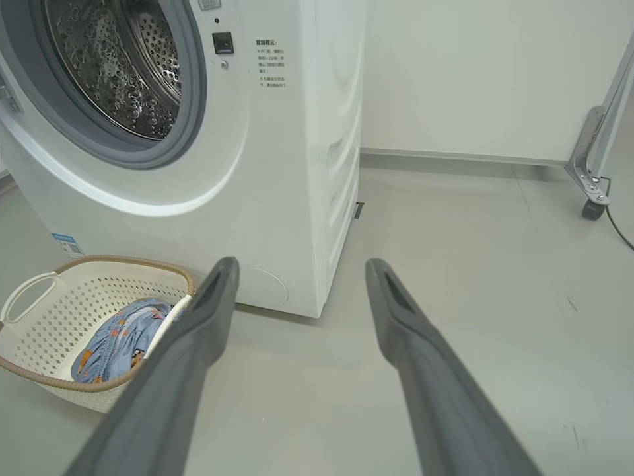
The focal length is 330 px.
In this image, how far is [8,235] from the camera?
0.881 m

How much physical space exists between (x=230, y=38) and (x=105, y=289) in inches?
19.60

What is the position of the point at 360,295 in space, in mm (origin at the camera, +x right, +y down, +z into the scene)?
(87, 116, 659)

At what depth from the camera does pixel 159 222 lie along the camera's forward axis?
0.516m

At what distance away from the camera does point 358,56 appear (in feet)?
2.090

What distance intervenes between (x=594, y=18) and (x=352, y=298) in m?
0.792

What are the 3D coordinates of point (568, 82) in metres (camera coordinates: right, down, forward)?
(0.592, -0.365, 0.818)

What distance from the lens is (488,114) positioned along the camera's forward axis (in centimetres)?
89.4

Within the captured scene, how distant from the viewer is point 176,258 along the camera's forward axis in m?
0.559

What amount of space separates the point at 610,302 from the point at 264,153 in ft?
2.282

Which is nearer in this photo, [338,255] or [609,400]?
[609,400]

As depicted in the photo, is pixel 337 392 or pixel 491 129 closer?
pixel 337 392

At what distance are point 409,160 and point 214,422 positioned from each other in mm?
1003

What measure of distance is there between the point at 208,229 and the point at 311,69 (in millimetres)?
272

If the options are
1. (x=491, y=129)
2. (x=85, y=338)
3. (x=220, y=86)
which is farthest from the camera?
(x=491, y=129)

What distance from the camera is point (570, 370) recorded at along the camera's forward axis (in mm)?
519

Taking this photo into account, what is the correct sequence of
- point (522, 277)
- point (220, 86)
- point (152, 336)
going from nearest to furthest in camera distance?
point (220, 86) → point (152, 336) → point (522, 277)

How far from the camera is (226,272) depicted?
0.094 m

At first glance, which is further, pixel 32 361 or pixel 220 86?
pixel 32 361

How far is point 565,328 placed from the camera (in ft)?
1.917

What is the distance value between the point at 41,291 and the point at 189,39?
482mm

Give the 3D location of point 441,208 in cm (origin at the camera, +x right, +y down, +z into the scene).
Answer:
(33.1, -7.9, 90.7)

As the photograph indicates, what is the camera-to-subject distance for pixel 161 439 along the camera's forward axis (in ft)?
0.174
